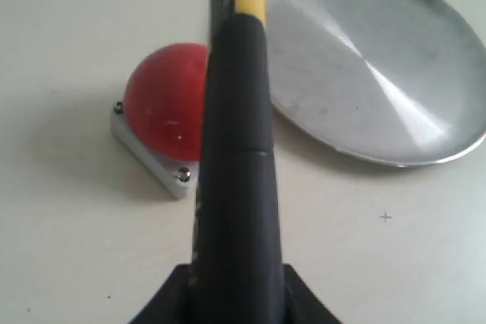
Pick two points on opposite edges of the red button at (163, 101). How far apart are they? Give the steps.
Real size ≈ 7.2 cm
Edges: (160, 153), (167, 46)
Apparent size = √((167 - 160)² + (153 - 46)²) = 107 px
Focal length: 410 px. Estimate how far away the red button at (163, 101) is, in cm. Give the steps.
Depth = focal length × real size / apparent size = 410 × 7.2 / 107 = 27.6 cm
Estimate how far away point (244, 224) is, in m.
0.09
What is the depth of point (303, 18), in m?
0.43
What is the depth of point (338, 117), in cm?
37.0
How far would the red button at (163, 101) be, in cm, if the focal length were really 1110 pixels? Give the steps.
Depth = focal length × real size / apparent size = 1110 × 7.2 / 107 = 74.7 cm
